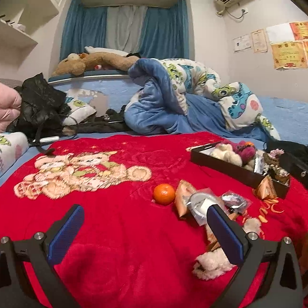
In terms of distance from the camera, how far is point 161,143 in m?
0.638

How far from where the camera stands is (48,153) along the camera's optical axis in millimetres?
444

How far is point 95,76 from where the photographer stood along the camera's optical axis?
109.8 centimetres

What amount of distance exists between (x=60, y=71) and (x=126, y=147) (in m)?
1.191

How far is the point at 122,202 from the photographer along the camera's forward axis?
23.5 cm

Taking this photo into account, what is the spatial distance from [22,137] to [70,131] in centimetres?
38.1

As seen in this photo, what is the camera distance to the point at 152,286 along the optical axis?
101 mm

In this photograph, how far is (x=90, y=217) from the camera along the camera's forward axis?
18.9 centimetres

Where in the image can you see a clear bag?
(200, 206)

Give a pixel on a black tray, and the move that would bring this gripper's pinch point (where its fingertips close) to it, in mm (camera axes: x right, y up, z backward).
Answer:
(228, 169), offset (205, 3, -219)

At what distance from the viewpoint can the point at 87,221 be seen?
7.10 inches

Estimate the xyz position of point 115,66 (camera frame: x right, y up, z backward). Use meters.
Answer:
(-0.333, 0.792, -1.098)

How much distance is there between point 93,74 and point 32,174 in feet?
3.744

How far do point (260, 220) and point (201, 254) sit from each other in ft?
0.450

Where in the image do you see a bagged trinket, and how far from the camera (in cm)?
(234, 200), 23.5 cm

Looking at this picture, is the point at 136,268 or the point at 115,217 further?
the point at 115,217

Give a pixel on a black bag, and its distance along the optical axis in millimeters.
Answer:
(38, 107), 646 millimeters

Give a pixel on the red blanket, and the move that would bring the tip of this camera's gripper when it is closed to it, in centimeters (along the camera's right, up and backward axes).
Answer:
(109,213), offset (-6.0, -5.1, -7.7)

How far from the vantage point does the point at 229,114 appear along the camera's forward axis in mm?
919

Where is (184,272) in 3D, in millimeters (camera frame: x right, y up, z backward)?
(36, -130, -118)

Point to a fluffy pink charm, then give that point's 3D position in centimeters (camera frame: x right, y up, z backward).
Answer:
(211, 263), at (6.3, -11.3, -11.2)

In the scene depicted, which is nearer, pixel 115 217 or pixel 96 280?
pixel 96 280

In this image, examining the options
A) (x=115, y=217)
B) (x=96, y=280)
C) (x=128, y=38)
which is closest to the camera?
(x=96, y=280)
